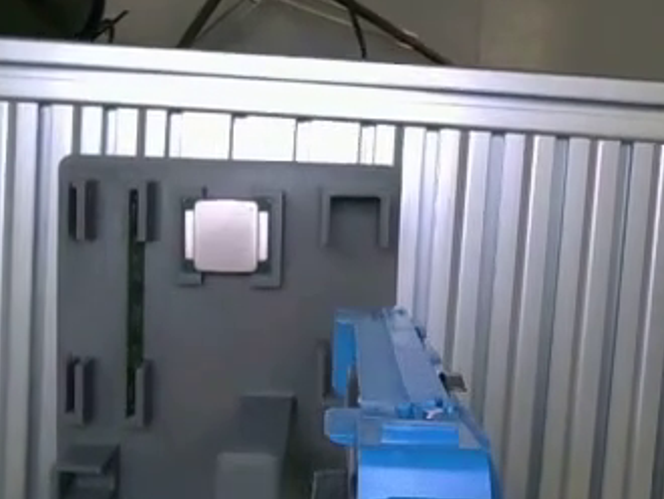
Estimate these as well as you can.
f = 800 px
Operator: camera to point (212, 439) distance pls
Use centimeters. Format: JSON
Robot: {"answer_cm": 48.5}
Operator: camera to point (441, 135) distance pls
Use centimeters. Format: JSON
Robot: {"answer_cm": 48.8}
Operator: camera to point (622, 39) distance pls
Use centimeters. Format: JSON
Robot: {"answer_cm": 128.8}
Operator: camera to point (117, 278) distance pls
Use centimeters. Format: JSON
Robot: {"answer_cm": 47.5}
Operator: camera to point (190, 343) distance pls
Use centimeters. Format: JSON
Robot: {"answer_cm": 48.0}
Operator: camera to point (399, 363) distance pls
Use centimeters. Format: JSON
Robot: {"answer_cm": 17.4}
